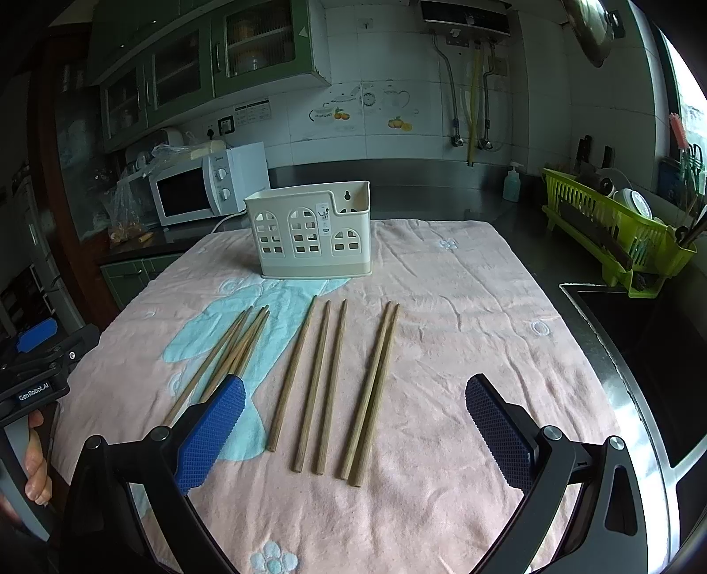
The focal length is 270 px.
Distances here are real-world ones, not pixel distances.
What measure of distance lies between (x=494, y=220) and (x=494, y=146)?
1.725 ft

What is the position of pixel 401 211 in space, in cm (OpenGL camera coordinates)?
(14.4, 26.3, -76.5)

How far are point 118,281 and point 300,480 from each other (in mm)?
1285

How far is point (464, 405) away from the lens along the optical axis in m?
0.235

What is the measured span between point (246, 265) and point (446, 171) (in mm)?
944

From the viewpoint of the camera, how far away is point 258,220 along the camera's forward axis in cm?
40.3

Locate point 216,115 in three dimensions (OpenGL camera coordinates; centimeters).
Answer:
(-64.9, 88.1, -95.7)

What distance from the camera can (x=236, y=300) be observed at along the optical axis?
0.406 meters

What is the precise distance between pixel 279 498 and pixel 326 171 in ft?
3.866

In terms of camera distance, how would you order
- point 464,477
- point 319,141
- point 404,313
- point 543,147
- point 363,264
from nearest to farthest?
1. point 464,477
2. point 404,313
3. point 363,264
4. point 543,147
5. point 319,141

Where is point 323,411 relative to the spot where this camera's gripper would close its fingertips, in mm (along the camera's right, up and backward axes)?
(-29, -70, -116)

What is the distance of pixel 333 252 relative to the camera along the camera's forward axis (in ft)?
1.379

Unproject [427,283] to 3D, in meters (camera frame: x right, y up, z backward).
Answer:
(0.115, 0.027, -0.411)

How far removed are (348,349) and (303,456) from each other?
0.139 meters

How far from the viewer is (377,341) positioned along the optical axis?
31.8 centimetres

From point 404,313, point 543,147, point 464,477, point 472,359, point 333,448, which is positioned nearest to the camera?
point 464,477

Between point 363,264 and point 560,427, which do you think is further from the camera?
point 363,264

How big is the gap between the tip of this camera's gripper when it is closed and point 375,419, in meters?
0.125

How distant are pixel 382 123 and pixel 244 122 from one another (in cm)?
62.7

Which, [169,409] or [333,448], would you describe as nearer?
[333,448]

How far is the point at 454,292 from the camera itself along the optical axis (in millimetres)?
382

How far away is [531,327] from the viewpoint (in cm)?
30.5

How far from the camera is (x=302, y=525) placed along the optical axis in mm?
154

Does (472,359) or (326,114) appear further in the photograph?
(326,114)

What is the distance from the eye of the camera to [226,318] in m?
0.376

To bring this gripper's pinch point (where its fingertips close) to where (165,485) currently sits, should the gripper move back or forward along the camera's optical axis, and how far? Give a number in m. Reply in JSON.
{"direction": "back", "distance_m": 0.086}

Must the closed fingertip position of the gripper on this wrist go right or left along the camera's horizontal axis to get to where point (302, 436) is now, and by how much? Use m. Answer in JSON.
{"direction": "left", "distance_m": 0.046}
